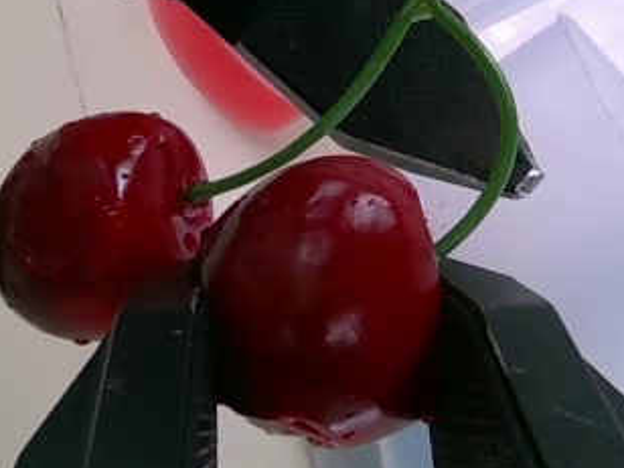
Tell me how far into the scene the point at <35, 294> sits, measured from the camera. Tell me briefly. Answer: The range from the camera to the point at <35, 294> is 9.9 cm.
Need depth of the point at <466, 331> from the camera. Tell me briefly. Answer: The point at <466, 331> sits 7.9 cm from the camera.
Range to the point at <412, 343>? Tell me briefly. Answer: Seen from the camera, the point at <412, 343> lies at a depth of 8.3 cm.
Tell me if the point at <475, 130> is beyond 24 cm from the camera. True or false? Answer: False
